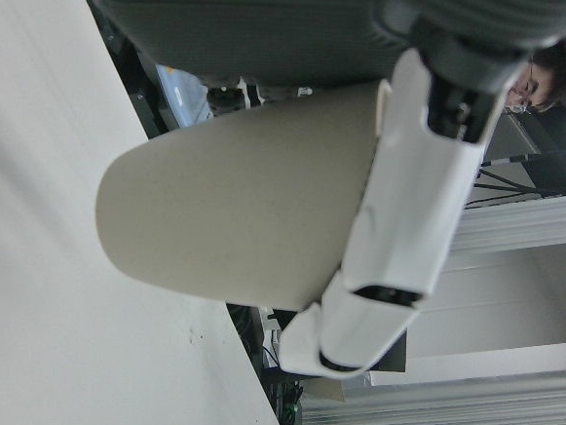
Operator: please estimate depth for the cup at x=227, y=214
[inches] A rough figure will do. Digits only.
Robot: 5
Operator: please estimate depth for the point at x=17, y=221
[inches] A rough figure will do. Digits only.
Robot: 12
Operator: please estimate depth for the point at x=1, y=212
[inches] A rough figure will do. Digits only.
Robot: 11
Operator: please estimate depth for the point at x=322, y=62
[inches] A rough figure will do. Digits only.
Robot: 4
